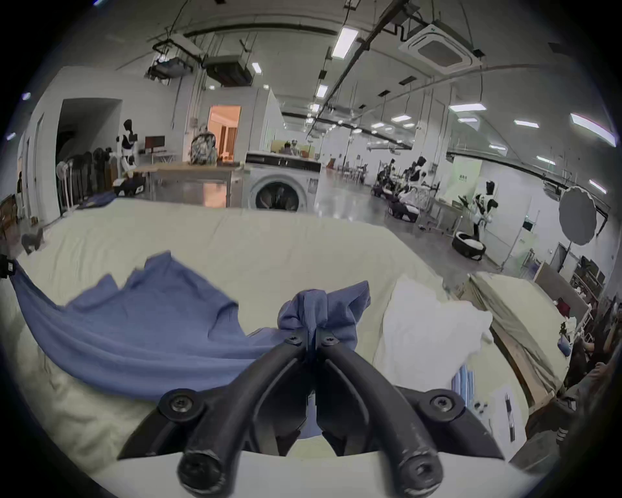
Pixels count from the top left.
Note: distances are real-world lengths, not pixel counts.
Between the point at (402, 121) and the point at (313, 210), the distance is 7.50 m.
Between the point at (403, 385) and the point at (257, 142), the distance is 6.55 m.
Between the point at (419, 312) and the point at (247, 213), the distance is 0.78 m.
With the point at (313, 210) set to zero depth, the point at (176, 150) sits at 2.71 m.
The image puts the point at (419, 312) at a depth of 0.38 m.
The z-distance from the camera to the point at (247, 213) is 0.81 m.
